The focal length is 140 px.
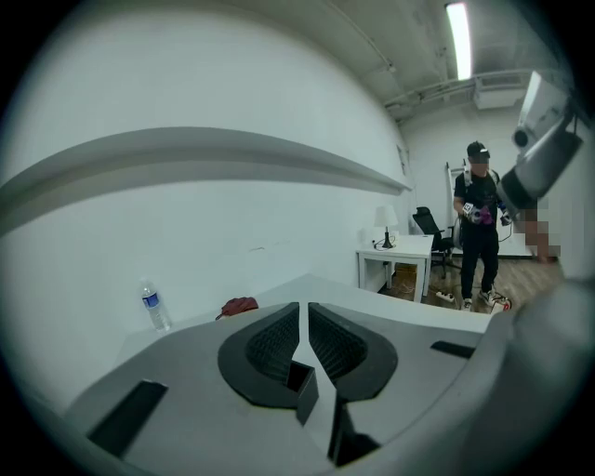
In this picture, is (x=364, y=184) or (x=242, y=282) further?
(x=364, y=184)

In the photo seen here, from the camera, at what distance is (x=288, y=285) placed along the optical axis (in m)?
0.686

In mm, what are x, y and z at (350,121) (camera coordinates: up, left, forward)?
(924, -407, 898)

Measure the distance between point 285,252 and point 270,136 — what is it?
539 mm

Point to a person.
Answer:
(480,223)

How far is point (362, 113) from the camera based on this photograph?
107.6cm

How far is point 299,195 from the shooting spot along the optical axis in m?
0.766

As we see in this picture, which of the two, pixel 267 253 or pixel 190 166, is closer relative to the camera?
pixel 190 166

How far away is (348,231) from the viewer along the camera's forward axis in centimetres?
106.9

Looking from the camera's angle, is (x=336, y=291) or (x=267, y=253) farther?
(x=267, y=253)

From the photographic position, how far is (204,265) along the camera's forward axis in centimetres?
48.6

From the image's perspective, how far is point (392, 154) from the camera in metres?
1.616

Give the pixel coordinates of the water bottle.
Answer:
[153, 306]

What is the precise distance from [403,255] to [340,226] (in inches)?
19.30

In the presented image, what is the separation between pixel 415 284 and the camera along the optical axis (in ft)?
5.141

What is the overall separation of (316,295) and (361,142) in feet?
3.913

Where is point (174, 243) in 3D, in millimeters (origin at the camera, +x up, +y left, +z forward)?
(-23, 456, 414)

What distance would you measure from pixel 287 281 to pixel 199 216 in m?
0.523

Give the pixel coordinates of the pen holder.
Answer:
[299,380]

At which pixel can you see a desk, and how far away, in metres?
[395, 250], 0.922 metres

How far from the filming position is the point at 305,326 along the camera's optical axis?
38.5 centimetres
